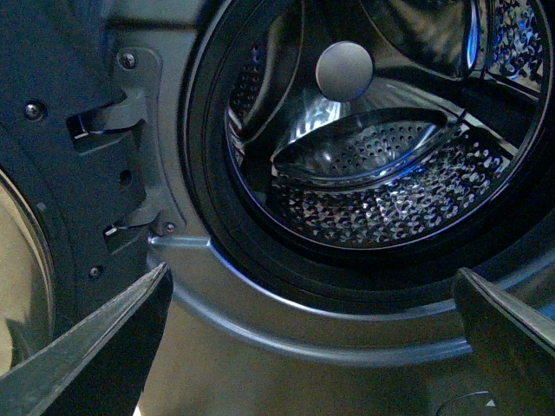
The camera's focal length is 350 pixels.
How far is the door hinge at <113, 121> from point <482, 160> (centimetres)?
47.6 cm
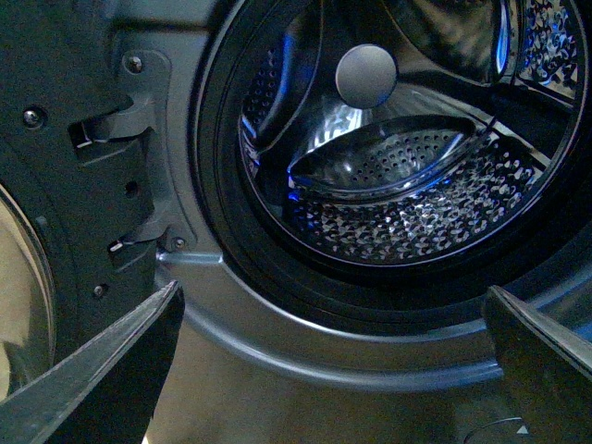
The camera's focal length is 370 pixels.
How far is the washing machine at <278, 334> from the open door at <55, 185> (centimetres)?
26.8 cm
